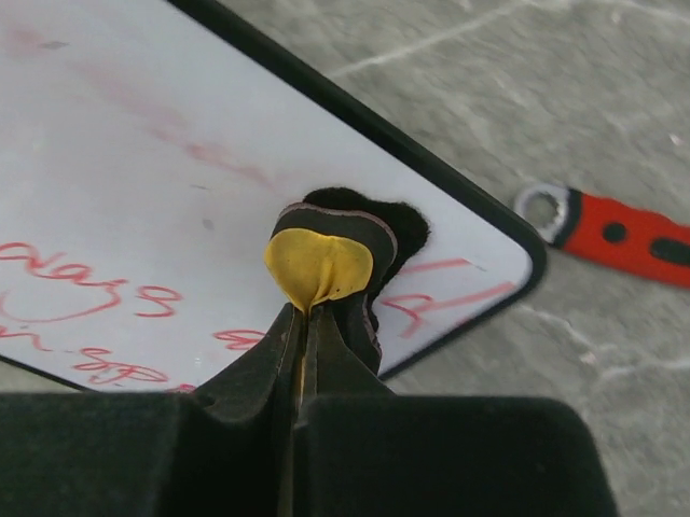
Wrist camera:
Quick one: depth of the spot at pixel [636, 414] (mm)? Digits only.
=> 283
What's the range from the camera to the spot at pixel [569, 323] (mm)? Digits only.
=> 276
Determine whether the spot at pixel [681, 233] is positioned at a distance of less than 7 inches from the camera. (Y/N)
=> N
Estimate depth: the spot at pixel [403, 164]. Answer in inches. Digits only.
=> 5.7
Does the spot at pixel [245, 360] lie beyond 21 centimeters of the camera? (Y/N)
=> N
